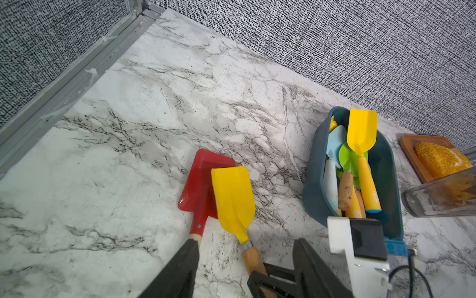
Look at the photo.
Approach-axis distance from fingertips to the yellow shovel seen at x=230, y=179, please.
12.3 cm or so.

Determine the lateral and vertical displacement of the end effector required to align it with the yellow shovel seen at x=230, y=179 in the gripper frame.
It's 1.7 cm to the left and 4.5 cm down.

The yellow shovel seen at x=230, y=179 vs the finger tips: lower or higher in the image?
The yellow shovel seen at x=230, y=179 is higher in the image.

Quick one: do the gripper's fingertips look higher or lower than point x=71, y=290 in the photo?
The gripper's fingertips are higher in the photo.

